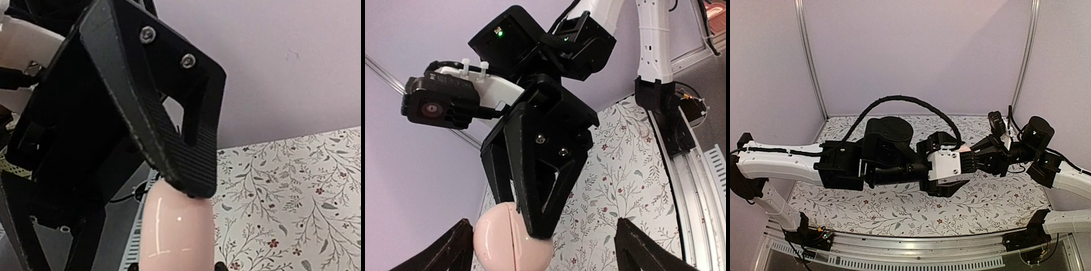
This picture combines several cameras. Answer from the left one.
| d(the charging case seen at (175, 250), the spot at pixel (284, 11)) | 753 millimetres |
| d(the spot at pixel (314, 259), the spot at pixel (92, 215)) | 403 millimetres |
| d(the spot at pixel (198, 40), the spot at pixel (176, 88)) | 661 millimetres |
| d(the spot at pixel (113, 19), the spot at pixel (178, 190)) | 62 millimetres |
